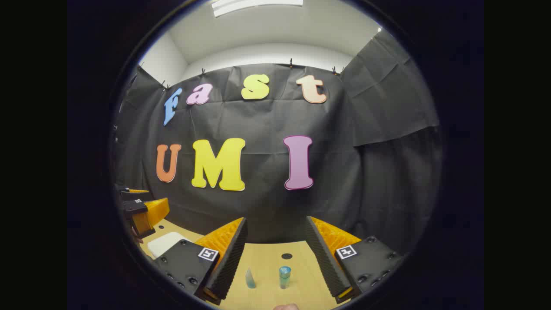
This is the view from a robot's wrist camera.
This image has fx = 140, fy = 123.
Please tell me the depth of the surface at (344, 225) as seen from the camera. About 73.6 cm.
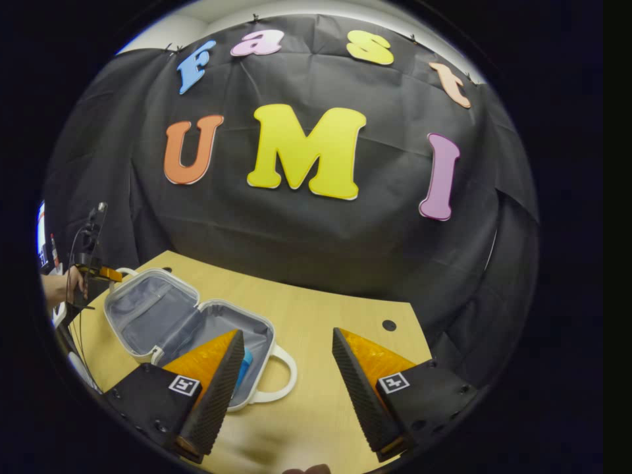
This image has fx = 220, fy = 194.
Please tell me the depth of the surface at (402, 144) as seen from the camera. About 56.4 cm.
